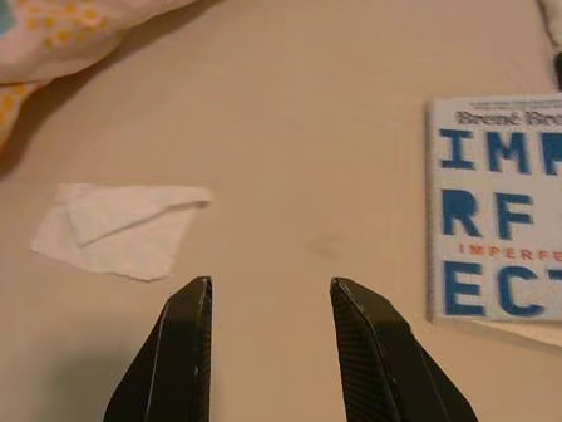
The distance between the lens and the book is 339 mm.
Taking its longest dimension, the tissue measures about 103 mm.
